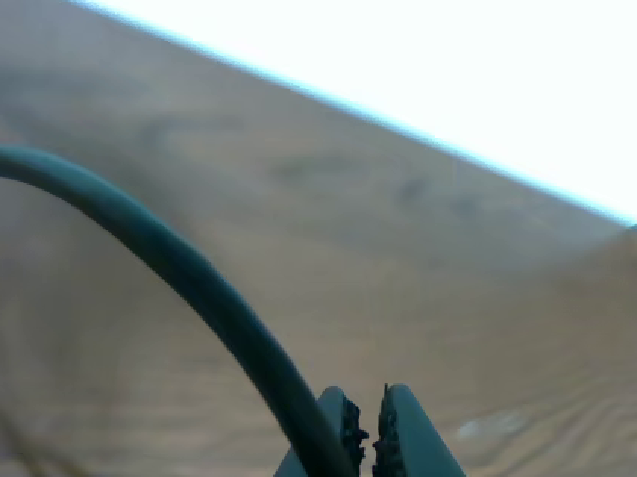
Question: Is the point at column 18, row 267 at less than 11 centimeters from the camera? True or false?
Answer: False.

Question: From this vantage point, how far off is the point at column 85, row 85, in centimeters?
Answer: About 33.3 centimeters.

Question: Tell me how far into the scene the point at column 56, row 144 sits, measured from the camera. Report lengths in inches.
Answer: About 12.1 inches.

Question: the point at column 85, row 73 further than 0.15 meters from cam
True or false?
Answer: True.

